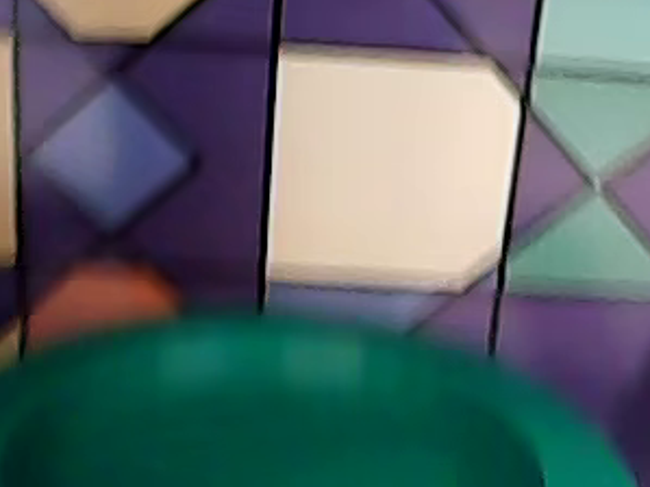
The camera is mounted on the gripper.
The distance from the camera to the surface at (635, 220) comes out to 352 mm.
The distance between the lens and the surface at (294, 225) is 347 mm.
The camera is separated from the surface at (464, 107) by 338 mm.
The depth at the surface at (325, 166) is 342 mm.
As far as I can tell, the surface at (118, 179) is 340 mm from the camera.
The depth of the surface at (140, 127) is 336 mm.
